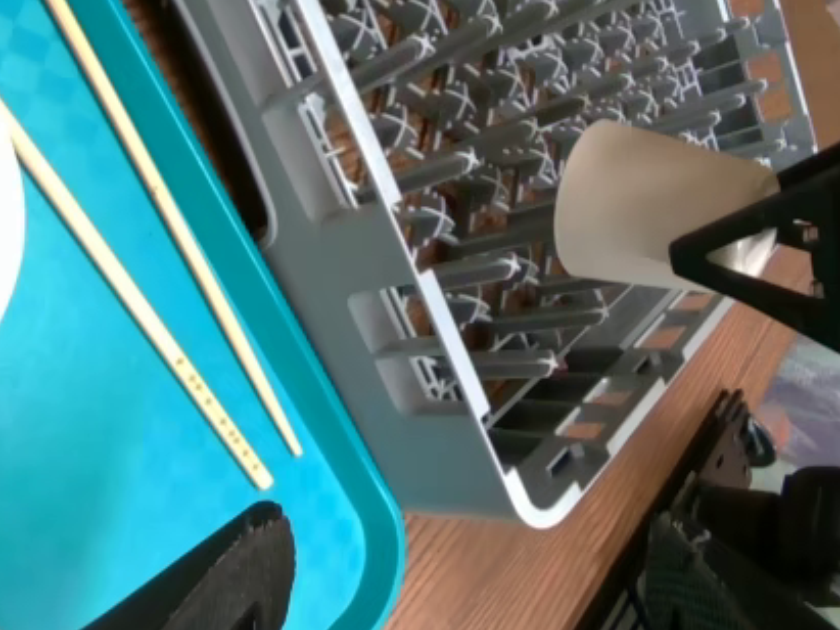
<question>Along the approach direction, how far is the grey dish rack at [417, 54] past the fingertips? Answer in m.</question>
<answer>0.232 m</answer>
<question>how much left or right till im lined up with the grey dish rack at [417, 54]
Answer in m.</question>
<answer>left by 0.023 m</answer>
<question>Seen from my wrist camera, is the grey dish rack at [417, 54] above or below my line, and how far? Answer in m.</question>
<answer>up by 0.042 m</answer>
